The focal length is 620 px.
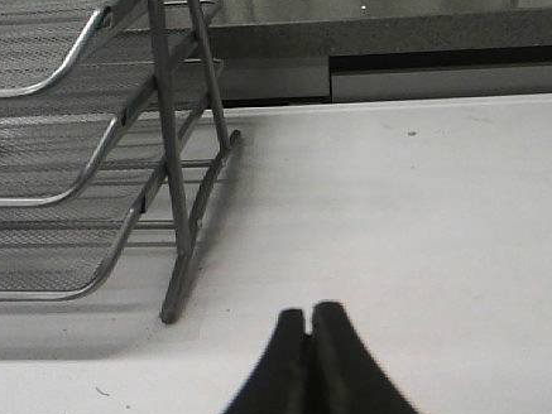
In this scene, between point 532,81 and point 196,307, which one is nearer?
point 196,307

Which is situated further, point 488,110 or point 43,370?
point 488,110

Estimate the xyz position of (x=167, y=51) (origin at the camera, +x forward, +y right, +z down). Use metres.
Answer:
(0.403, -0.070, -0.101)

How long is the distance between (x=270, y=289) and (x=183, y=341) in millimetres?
67

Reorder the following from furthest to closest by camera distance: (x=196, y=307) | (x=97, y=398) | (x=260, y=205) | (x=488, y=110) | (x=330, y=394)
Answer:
(x=488, y=110)
(x=260, y=205)
(x=196, y=307)
(x=97, y=398)
(x=330, y=394)

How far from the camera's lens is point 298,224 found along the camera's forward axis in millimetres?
479

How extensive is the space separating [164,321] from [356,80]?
1.239ft

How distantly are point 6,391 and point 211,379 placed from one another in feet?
0.373

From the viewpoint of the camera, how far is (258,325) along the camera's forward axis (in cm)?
38.5

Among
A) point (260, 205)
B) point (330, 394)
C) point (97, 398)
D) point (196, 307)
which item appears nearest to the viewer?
point (330, 394)

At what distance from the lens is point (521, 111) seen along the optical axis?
617 millimetres

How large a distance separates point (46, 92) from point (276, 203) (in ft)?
0.764

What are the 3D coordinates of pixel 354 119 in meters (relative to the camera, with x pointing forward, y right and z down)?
(0.639, 0.081, -0.091)

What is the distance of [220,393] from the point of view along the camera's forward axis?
0.343 m

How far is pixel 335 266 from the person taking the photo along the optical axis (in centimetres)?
42.9

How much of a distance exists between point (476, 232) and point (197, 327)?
0.684 ft

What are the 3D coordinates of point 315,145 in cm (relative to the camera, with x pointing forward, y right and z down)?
(59.5, 3.8, -5.9)

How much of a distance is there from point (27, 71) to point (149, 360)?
17.4 cm

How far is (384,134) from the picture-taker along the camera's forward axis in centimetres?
60.3

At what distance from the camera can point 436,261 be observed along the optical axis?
42.1 centimetres

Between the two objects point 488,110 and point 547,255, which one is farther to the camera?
point 488,110

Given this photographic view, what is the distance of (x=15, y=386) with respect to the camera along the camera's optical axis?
363mm

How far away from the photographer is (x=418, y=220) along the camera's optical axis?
1.534ft
